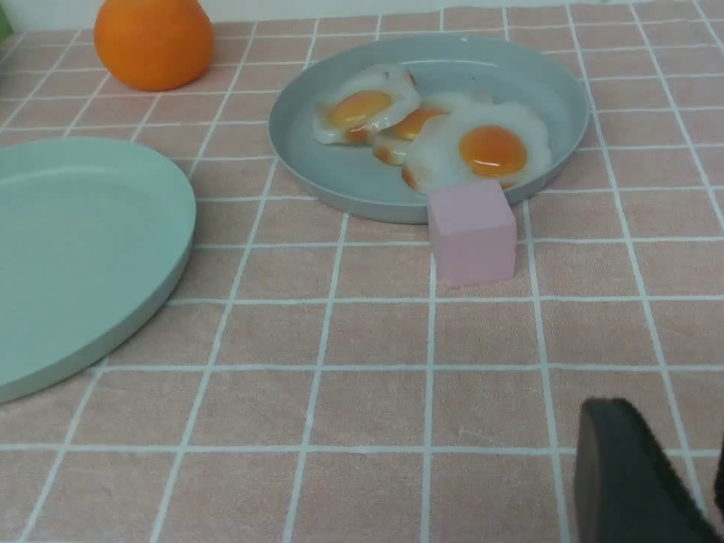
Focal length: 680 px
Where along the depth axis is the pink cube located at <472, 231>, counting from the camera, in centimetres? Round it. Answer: About 30 centimetres
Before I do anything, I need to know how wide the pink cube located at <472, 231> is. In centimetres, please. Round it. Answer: About 4 centimetres
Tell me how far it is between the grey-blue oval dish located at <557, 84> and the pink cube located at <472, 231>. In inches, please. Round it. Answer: About 7 inches
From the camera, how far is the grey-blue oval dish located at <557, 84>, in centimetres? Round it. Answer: About 43 centimetres
